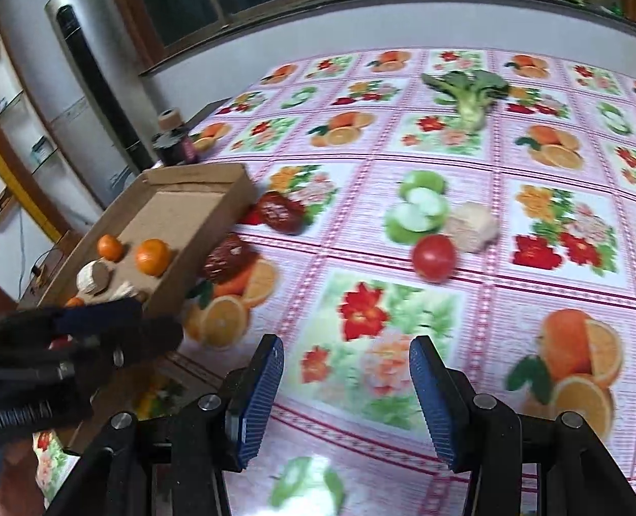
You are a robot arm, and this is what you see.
* **point <422, 48> distance to camera:** 468mm
* **range point <534, 59> to point <379, 35>:** 904mm
* **point <102, 346> range from camera:** 101mm
* **distant one of point <363, 143>, point <363, 473>:** Point <363, 143>
* **distance camera to point <254, 148>:** 396mm
